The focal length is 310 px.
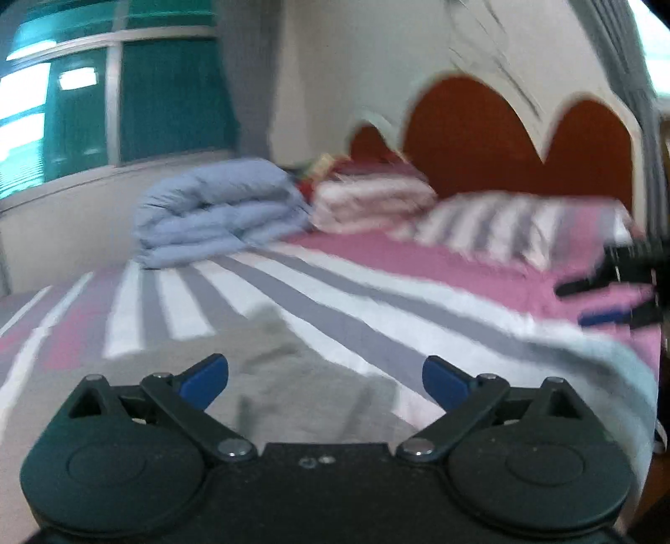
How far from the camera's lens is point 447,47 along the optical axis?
0.907 meters

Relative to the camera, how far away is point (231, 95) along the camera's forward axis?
1496 mm

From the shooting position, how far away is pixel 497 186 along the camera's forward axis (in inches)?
36.42

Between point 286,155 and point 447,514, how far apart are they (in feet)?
6.611

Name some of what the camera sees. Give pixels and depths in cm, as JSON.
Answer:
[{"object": "red headboard", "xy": [473, 134], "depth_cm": 93.2}, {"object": "folded blue duvet", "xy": [222, 213], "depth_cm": 82.7}, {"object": "beige-grey pants", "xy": [289, 381], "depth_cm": 25.9}, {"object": "striped pillow", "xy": [515, 226], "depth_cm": 58.6}]

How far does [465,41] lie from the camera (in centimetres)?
81.9

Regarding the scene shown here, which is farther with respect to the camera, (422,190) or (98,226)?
(98,226)

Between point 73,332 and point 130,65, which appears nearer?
point 73,332

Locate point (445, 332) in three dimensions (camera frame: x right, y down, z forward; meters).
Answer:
(0.125, 0.053, 0.314)

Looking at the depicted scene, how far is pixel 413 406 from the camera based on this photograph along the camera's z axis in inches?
8.38

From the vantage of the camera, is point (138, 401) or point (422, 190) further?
point (422, 190)

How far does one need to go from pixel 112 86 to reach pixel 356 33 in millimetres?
1381

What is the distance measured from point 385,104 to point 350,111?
278 millimetres

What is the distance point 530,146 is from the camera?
0.778m

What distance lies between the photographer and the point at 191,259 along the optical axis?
770mm

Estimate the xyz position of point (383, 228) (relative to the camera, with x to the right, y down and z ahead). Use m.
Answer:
(0.172, -0.166, 0.947)

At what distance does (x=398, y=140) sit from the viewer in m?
1.244

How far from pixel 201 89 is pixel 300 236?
1.329 metres
